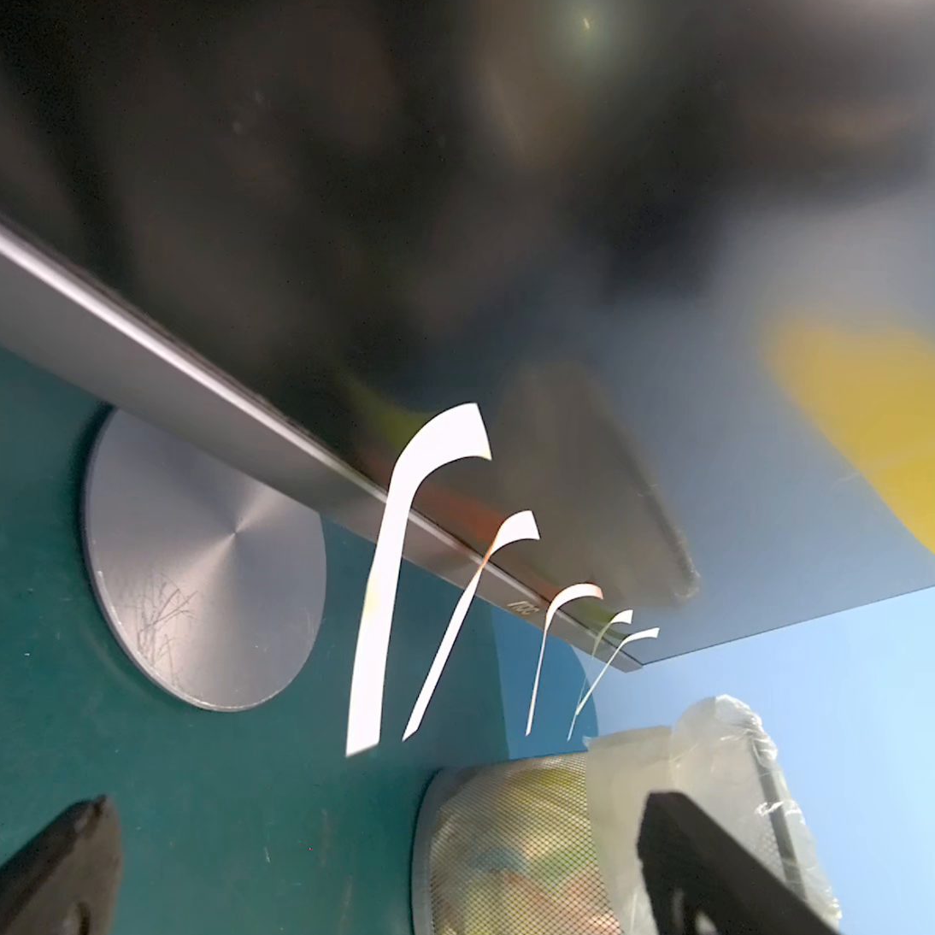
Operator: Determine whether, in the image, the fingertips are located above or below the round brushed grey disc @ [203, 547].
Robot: The fingertips appear below the round brushed grey disc @ [203, 547] in the image.
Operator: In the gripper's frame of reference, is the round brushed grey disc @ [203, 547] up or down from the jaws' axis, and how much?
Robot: Go 9.8 centimetres down.
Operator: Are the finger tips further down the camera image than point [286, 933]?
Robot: No.
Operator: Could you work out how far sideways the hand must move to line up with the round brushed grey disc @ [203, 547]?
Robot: Approximately 10.3 centimetres to the left.
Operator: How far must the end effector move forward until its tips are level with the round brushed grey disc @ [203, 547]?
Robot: 21.0 centimetres from the fingertips.
